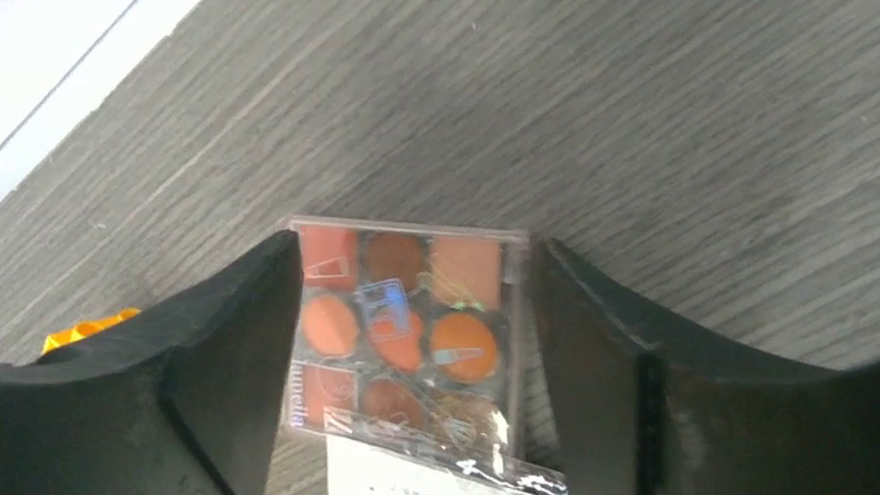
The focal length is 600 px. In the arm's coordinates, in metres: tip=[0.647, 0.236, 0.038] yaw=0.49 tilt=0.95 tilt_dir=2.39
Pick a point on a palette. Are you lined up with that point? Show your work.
Palette: at (406, 363)
Going straight down, the gripper lands at: (434, 246)
Error right in the picture ≈ -0.008 m
Error up in the picture ≈ -0.033 m
Picture right, in the arm's axes = (cos(yaw), sin(yaw)) = (cos(0.49), sin(0.49)) = (0.882, 0.471)
Picture up, in the arm's axes = (-sin(yaw), cos(yaw)) = (-0.471, 0.882)
Move = error right × picture right + error up × picture up = -0.008 × (0.882, 0.471) + (-0.033) × (-0.471, 0.882) = (0.008, -0.033) m
Target = tip + move = (0.647, 0.236) + (0.008, -0.033) = (0.655, 0.203) m
Distance to move = √(0.008² + (-0.033)²) = 0.034 m
Lined up (within 0.02 m)? 0.034 ≥ 0.02, so no
